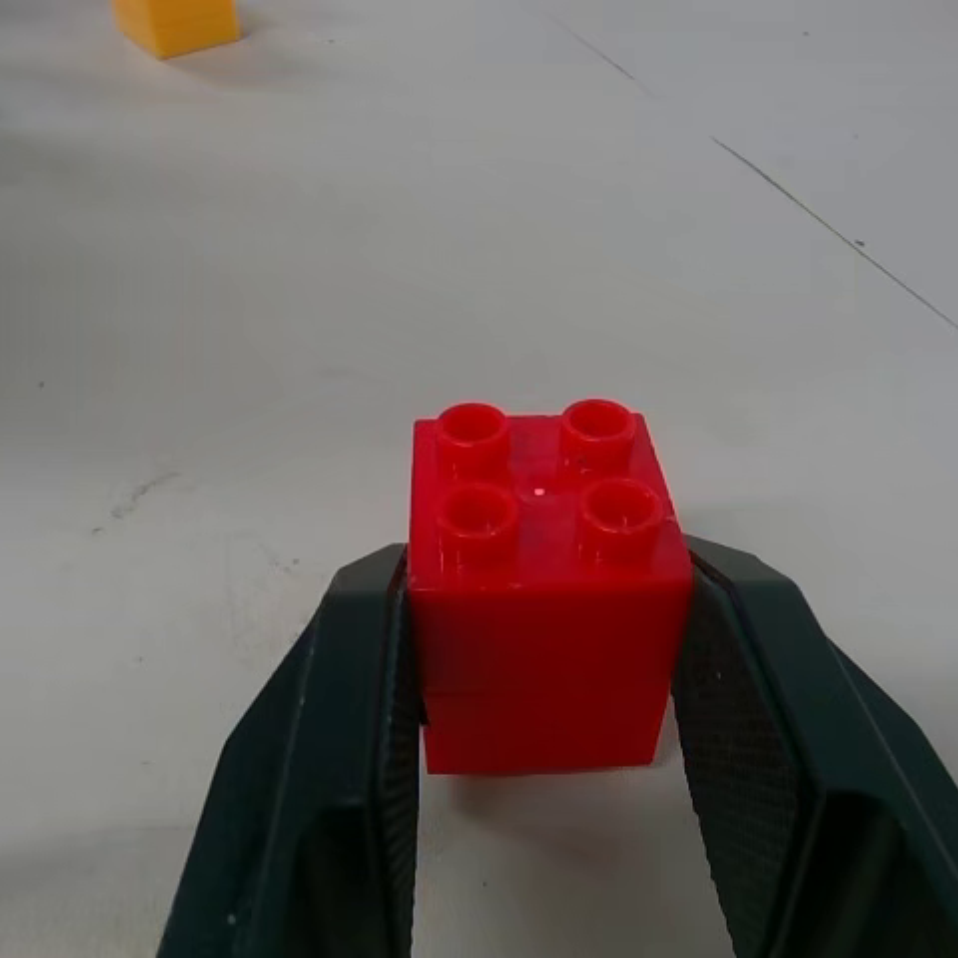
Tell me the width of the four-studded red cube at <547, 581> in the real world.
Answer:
27 mm
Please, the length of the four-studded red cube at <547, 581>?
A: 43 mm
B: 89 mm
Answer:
A
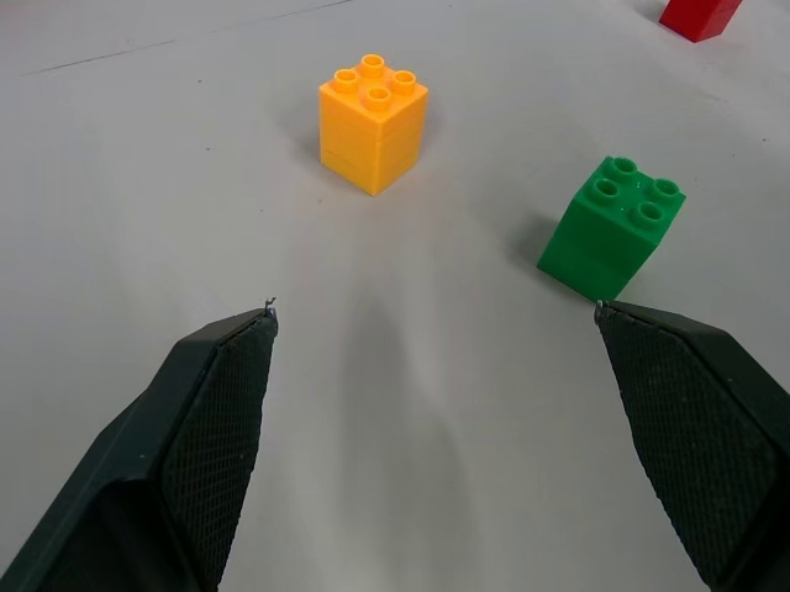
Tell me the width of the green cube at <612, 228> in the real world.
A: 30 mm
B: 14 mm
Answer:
A
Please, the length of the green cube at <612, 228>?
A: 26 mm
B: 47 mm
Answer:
B
